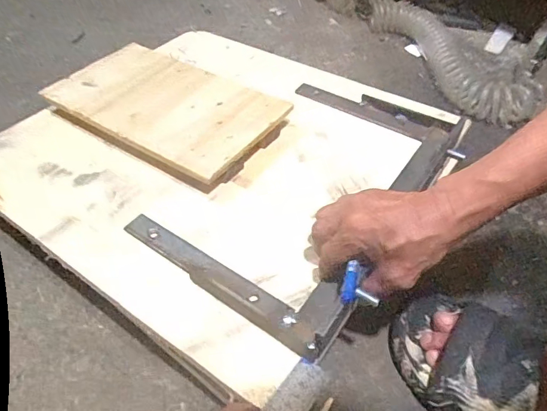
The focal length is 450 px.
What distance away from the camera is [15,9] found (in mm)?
933

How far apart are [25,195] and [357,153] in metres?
0.400

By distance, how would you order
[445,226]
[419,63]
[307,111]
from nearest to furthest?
[445,226] → [307,111] → [419,63]

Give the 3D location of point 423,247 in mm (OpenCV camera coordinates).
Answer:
(122, 34, 363)

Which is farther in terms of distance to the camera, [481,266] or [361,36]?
[361,36]

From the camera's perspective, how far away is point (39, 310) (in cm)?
47.8

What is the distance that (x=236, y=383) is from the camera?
1.190 feet

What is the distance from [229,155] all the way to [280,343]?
0.740ft

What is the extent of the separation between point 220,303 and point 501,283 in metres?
0.340

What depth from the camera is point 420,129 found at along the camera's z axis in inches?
23.64

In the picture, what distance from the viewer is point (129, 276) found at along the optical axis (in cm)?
43.4

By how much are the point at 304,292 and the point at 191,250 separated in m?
0.120

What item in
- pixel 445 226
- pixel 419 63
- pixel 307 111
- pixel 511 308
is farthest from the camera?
pixel 419 63

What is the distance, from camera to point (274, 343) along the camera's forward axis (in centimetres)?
38.5

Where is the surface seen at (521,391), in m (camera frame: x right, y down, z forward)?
(0.204, 0.153, 0.367)

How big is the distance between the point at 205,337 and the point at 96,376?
0.128 meters

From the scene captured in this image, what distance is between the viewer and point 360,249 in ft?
1.222

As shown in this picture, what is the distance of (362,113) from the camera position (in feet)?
2.085

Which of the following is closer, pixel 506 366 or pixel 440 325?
pixel 506 366

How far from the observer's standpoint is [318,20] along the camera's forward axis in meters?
1.021

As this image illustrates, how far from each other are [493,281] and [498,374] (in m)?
0.169

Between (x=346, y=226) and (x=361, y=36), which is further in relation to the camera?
(x=361, y=36)

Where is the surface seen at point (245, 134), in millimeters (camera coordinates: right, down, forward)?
(-35, -88, 551)
